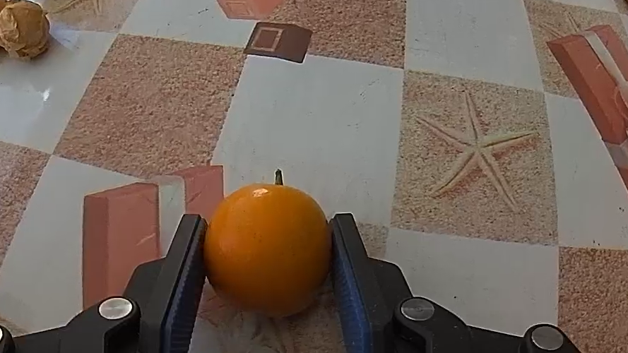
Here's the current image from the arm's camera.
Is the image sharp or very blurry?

Fairly sharp

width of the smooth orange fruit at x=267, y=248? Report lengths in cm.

3

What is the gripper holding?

It has a round orange fruit between its jaws.

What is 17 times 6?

17 times 6 is 102.

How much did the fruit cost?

I can't tell its price from the photo.

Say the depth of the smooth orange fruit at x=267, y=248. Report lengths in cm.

10

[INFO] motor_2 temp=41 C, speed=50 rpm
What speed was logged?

The logged speed was 50 rpm.

